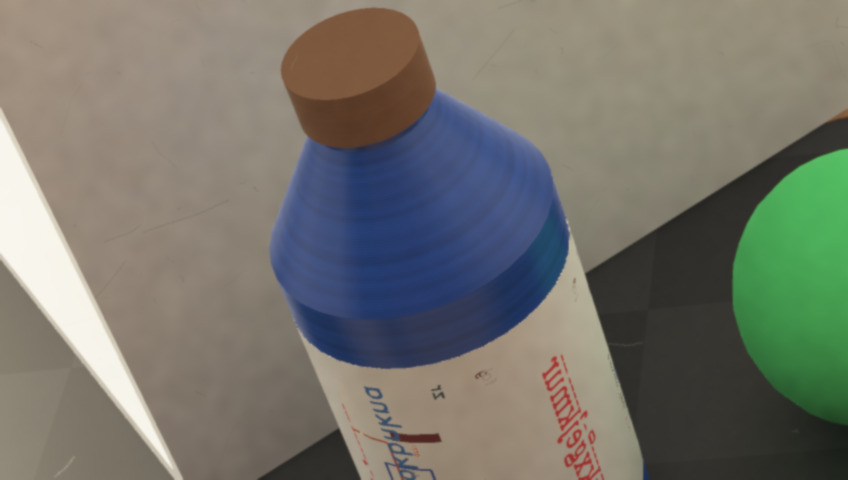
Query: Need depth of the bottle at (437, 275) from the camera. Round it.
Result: 54 cm.
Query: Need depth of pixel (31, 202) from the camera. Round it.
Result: 77 cm.
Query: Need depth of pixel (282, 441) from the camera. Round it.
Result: 67 cm.
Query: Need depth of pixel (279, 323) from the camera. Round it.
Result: 65 cm.
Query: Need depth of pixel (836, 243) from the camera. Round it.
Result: 58 cm.
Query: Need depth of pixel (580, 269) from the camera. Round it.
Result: 57 cm.
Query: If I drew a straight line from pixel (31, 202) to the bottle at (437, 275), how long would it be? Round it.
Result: 26 cm.
